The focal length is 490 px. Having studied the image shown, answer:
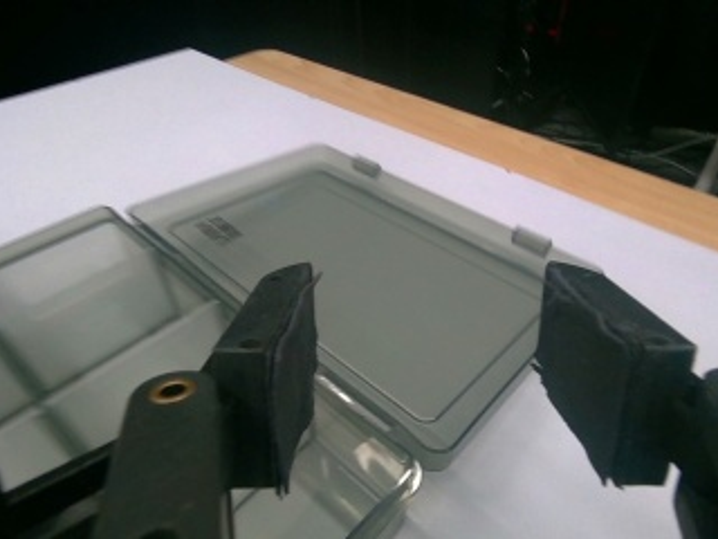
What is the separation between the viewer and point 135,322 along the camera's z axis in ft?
0.735

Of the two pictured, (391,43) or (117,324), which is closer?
(117,324)

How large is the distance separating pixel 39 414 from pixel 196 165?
0.669 ft

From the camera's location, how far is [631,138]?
4.955 feet

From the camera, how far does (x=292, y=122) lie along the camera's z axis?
40.5cm

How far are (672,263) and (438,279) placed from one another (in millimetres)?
130

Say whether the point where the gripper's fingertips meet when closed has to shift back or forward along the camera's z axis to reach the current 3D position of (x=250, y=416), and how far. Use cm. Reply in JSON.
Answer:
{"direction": "back", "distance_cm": 4.2}

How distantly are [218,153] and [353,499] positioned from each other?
27.6 centimetres

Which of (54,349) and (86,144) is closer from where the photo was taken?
(54,349)

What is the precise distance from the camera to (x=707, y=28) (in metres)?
1.350

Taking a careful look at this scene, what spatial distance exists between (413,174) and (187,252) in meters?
0.161

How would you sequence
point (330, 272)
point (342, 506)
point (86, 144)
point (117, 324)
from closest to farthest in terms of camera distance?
point (342, 506) → point (117, 324) → point (330, 272) → point (86, 144)

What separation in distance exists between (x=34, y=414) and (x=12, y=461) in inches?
0.79

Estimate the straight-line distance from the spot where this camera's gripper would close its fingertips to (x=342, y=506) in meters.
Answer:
0.098

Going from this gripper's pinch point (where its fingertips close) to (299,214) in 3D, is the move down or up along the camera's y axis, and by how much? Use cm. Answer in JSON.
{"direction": "up", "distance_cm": 4.0}

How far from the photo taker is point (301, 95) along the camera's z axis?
0.444 meters

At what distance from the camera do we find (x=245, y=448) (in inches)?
2.81

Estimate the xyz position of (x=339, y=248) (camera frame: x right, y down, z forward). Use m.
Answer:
(-0.010, -0.012, 0.277)

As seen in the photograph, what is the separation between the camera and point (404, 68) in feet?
5.019

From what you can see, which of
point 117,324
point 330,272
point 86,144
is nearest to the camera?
point 117,324

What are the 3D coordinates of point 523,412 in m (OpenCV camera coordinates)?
(0.067, 0.058, 0.195)

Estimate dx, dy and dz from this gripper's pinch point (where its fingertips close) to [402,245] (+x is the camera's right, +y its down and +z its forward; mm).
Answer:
(10, -20, 165)

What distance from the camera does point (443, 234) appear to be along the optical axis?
0.929ft

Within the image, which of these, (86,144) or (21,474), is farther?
(86,144)

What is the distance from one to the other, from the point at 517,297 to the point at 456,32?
1.359 m

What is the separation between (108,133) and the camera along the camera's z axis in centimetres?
39.5

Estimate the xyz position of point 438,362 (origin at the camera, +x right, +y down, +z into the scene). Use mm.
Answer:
(36, 41, 215)
